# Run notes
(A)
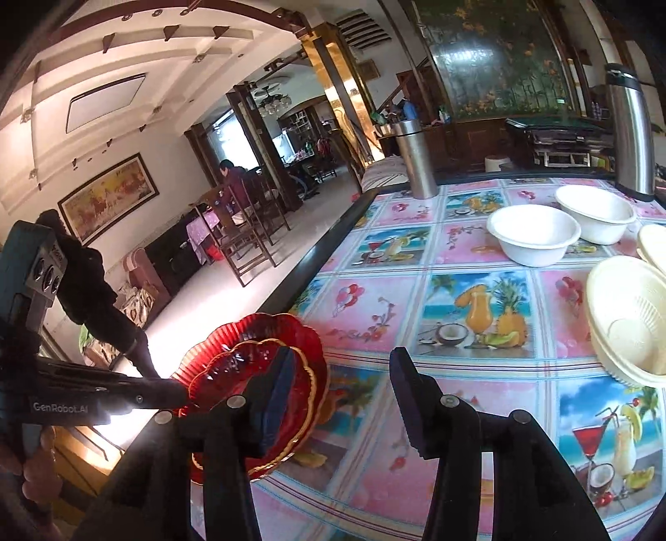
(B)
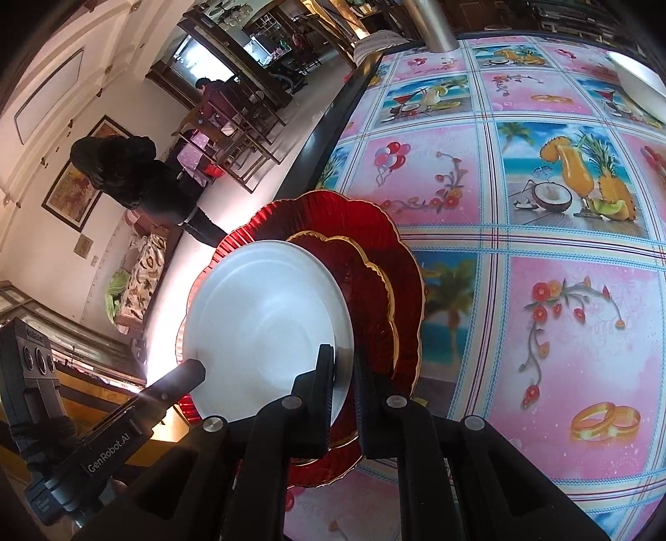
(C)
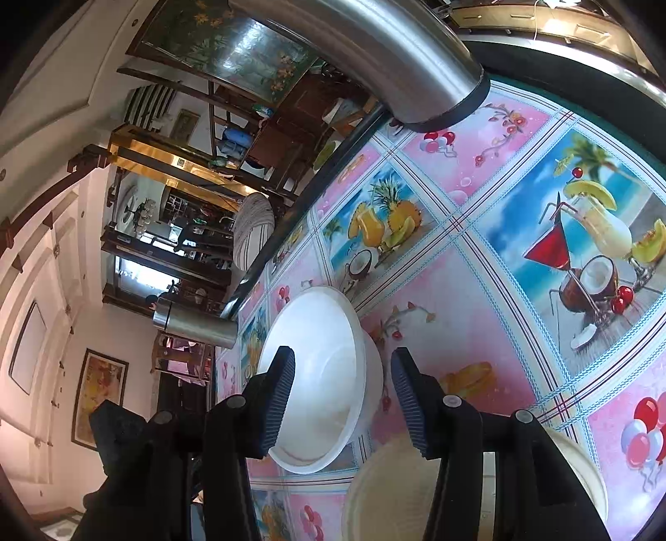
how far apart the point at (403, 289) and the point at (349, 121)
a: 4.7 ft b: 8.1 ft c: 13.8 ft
a
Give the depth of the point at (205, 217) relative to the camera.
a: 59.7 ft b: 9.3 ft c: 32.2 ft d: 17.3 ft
d
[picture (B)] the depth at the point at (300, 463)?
0.4 ft.
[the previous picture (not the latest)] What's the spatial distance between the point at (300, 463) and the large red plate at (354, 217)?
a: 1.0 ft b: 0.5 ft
b
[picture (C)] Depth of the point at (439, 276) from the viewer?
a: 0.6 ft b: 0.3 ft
a
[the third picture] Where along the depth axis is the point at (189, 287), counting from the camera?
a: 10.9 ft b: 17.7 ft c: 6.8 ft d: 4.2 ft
a
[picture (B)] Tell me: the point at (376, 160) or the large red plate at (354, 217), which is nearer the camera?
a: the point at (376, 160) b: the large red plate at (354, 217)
b
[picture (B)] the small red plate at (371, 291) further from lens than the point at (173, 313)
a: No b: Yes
a
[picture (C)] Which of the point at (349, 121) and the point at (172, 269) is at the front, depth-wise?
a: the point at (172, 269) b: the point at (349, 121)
b
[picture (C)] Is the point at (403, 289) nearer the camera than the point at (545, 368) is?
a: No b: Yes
a
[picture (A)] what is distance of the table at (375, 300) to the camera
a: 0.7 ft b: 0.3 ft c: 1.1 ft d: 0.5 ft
c
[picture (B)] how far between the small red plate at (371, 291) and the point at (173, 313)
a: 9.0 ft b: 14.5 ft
a
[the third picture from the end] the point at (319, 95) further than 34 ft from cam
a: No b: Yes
a
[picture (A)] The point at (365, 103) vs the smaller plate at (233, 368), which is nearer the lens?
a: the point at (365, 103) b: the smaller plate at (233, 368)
b
